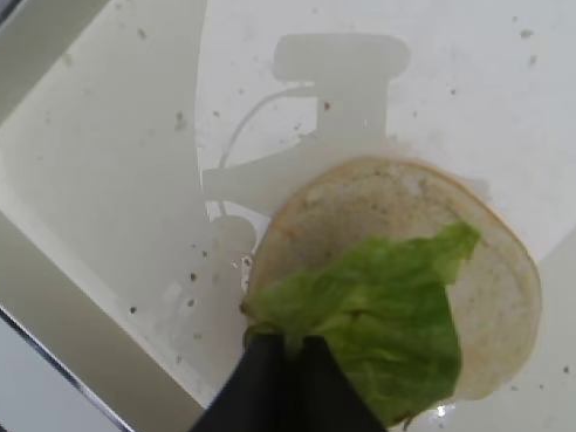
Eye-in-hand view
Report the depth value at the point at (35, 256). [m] Roughly 0.195 m
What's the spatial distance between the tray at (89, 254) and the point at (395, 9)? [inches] Roughly 5.0 in
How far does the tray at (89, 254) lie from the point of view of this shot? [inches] Roughly 7.7 in
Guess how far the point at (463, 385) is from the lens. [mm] Roughly 180 mm
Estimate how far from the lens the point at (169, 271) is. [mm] Roughly 194 mm
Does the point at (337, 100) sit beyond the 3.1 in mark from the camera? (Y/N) Y
